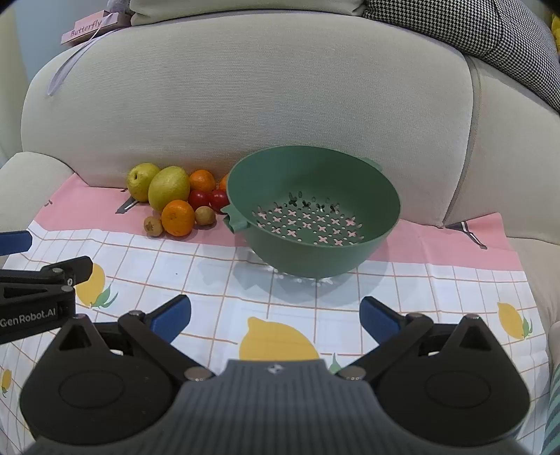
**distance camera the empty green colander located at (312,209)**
34.5 centimeters.

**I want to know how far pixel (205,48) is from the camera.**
28.3 centimeters.

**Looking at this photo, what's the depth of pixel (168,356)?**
6.3 centimeters.

